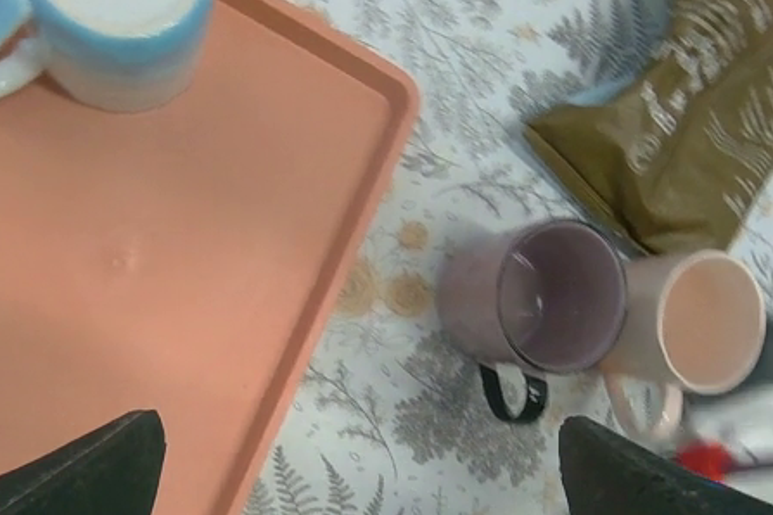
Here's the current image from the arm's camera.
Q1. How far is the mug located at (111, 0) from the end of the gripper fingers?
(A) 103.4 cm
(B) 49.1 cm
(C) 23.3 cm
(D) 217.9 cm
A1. (C)

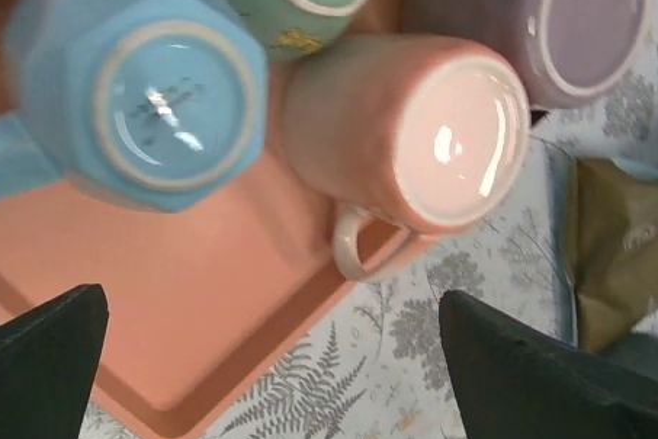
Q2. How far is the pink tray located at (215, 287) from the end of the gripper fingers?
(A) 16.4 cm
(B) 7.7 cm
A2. (A)

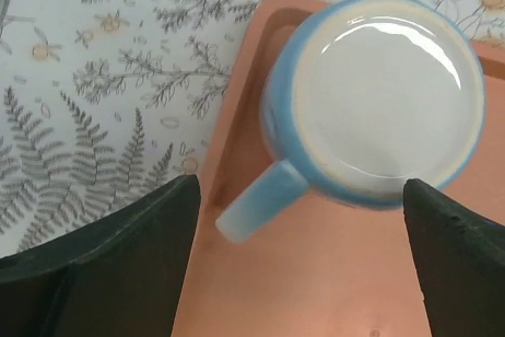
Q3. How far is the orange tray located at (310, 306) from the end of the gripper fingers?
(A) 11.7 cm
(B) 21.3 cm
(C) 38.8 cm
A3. (A)

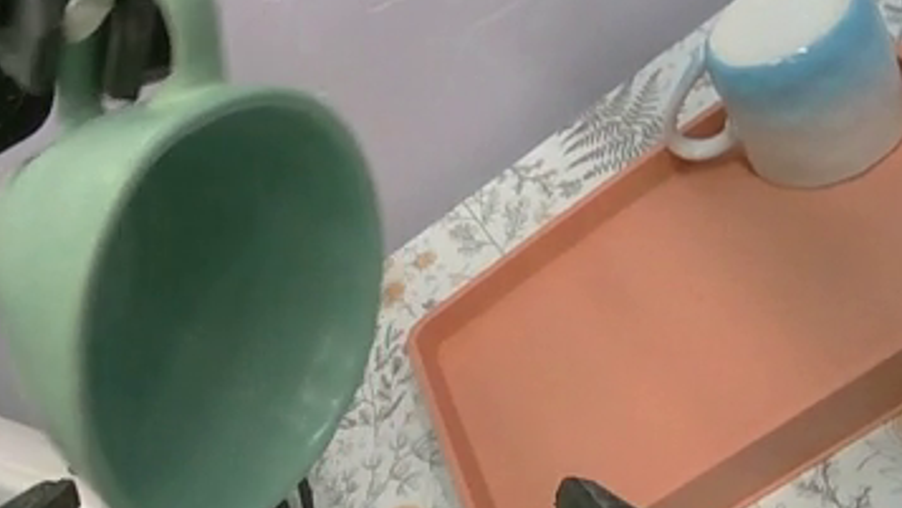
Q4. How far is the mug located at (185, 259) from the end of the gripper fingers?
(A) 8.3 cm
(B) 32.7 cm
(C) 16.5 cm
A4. (A)

